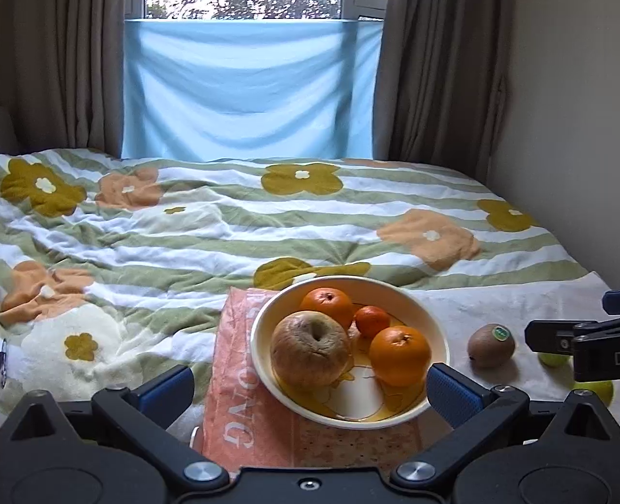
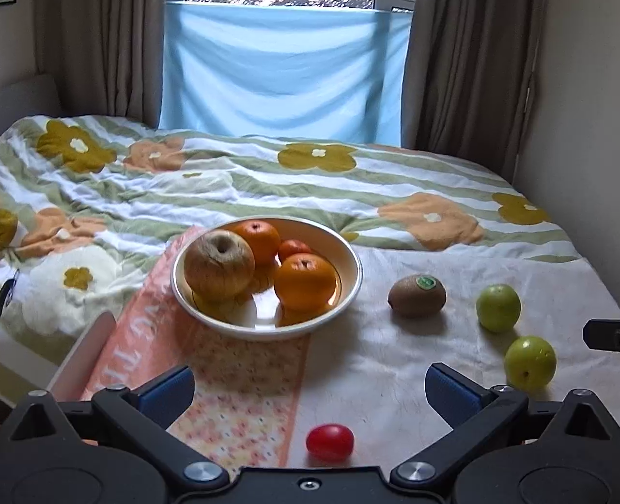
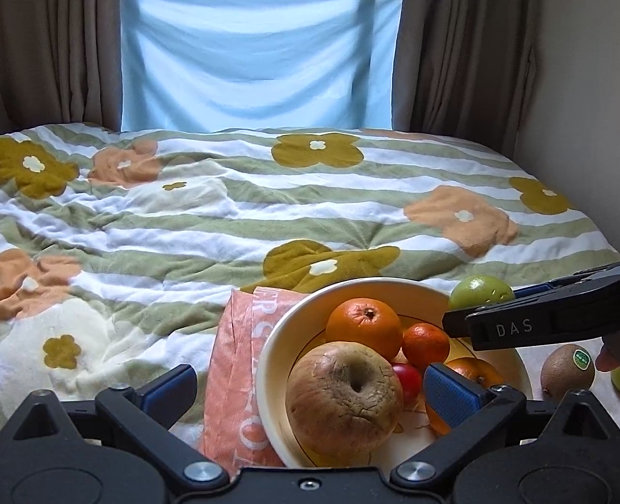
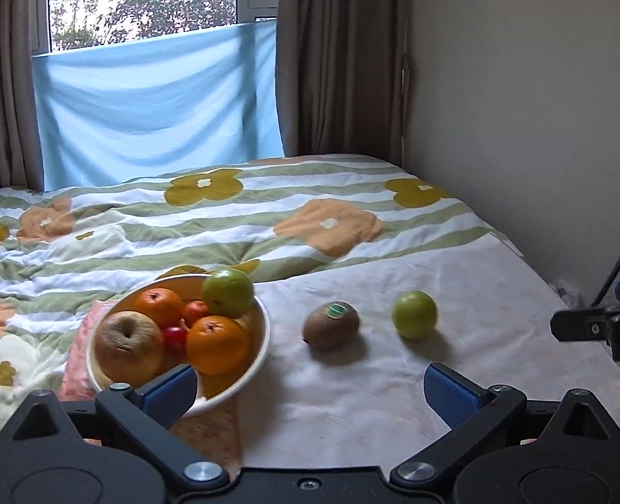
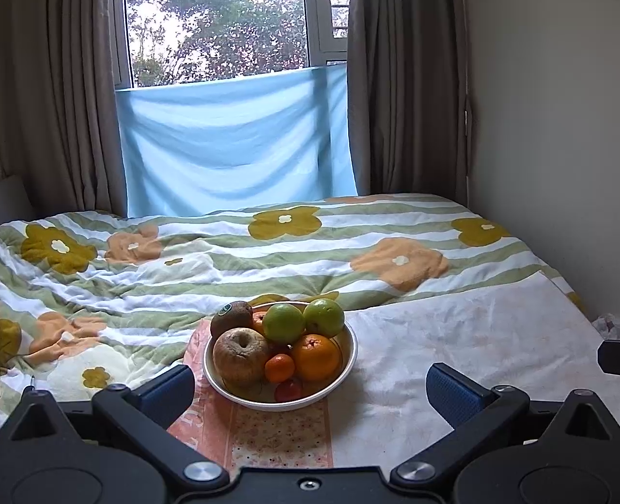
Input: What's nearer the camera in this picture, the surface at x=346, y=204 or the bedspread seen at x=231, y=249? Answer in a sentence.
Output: The bedspread seen at x=231, y=249 is closer.
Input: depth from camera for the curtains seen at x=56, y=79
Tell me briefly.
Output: Looks like 115.0 cm.
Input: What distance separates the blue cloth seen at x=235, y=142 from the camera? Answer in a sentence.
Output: I'd estimate 162.9 cm.
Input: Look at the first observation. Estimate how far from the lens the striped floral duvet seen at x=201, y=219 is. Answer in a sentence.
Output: The striped floral duvet seen at x=201, y=219 sits about 94.1 cm away.
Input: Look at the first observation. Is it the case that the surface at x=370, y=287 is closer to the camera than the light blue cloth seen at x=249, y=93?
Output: yes
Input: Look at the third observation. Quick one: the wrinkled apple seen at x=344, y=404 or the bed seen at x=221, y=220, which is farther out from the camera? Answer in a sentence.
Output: The bed is the farther one.
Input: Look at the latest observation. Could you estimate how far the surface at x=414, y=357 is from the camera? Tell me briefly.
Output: 45.5 cm, roughly.
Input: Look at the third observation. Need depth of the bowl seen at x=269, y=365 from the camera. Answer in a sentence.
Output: It's 23.5 cm away.
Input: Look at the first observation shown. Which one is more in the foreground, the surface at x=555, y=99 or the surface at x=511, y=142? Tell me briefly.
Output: The surface at x=555, y=99.
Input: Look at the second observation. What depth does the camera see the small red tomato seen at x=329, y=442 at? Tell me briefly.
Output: 22.7 cm.
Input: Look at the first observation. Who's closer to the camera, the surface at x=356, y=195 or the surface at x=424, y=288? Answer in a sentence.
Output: The surface at x=424, y=288 is closer.
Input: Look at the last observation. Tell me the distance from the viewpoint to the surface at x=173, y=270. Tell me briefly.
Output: About 108.4 cm.
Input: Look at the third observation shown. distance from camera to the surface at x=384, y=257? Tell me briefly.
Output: Looks like 65.6 cm.
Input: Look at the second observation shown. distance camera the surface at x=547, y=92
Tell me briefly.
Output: 112.4 cm from the camera.
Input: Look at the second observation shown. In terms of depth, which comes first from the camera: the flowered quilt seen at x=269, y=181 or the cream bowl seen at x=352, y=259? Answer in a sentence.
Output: The cream bowl is in front.
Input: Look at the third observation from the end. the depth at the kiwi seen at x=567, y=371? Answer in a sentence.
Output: I'd say 22.9 cm.
